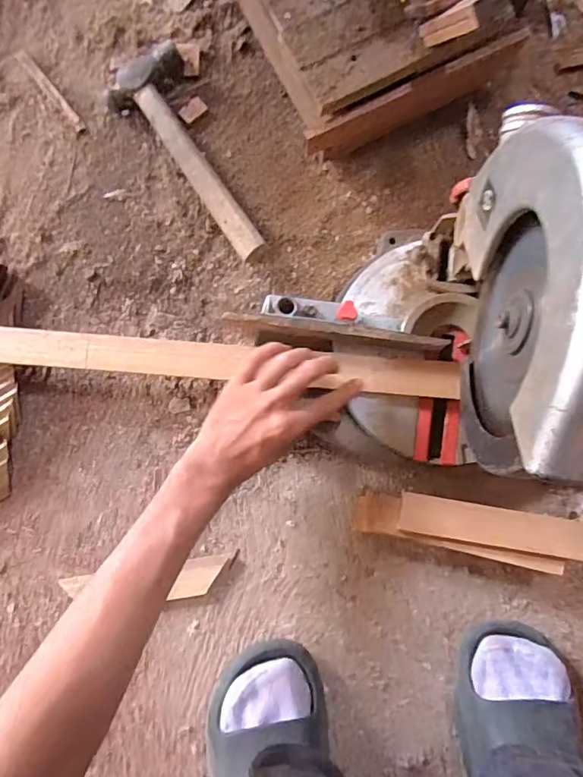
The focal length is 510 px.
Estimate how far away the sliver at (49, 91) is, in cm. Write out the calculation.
Edge pixels: (18, 51), (83, 132)
True size parallel to the image plane ≈ 11.8 cm
Size in the image = √((83 - 18)² + (132 - 51)²) = 104 px
Depth = focal length × true size / size in the image = 510 × 11.8 / 104 = 57.9 cm
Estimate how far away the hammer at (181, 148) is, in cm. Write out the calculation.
Edge pixels: (152, 46), (248, 260)
True size parallel to the image plane ≈ 25.4 cm
Size in the image = √((248 - 152)² + (260 - 46)²) = 235 px
Depth = focal length × true size / size in the image = 510 × 25.4 / 235 = 55.1 cm
